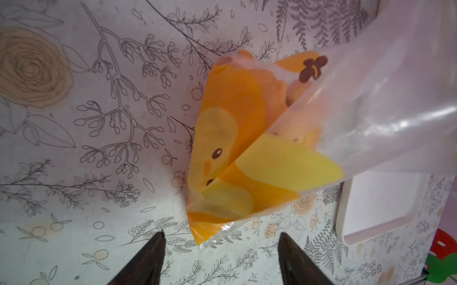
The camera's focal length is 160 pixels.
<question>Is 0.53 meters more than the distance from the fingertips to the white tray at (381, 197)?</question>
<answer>Yes</answer>
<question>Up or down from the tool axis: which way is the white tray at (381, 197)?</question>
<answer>Down</answer>
